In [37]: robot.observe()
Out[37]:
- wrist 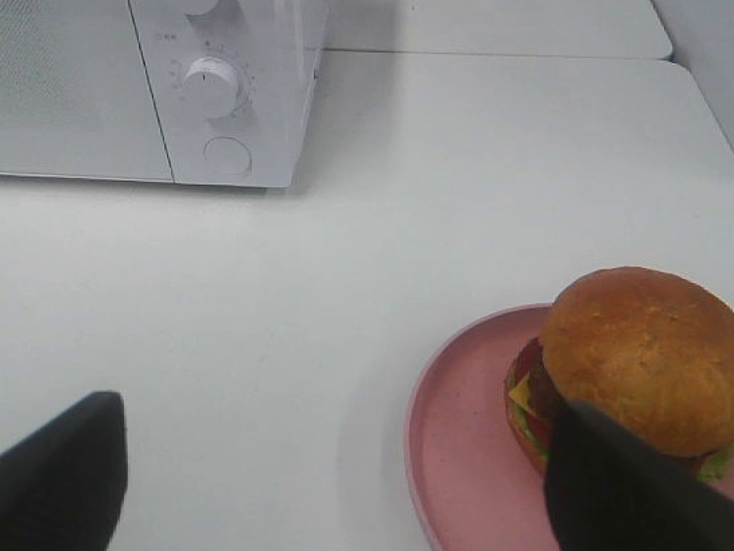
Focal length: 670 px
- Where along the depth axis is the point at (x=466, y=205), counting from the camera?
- 53.3 cm
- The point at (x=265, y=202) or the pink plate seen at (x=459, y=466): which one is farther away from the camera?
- The point at (x=265, y=202)
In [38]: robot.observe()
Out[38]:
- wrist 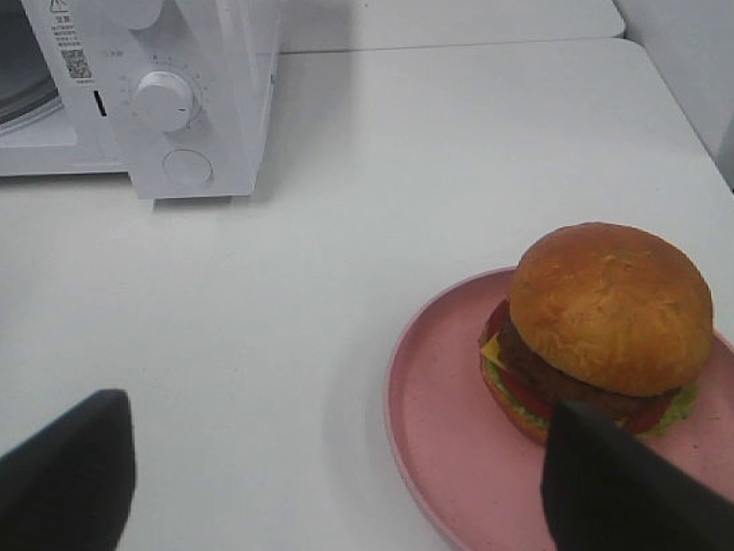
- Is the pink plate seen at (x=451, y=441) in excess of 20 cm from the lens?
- Yes
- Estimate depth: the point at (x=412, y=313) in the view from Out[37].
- 45.6 cm
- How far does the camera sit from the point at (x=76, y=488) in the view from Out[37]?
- 9.3 cm
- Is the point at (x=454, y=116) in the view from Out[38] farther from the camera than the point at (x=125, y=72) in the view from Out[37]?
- Yes
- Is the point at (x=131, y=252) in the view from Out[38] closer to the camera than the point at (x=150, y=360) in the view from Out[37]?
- No
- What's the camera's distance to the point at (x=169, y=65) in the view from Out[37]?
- 45.0 cm
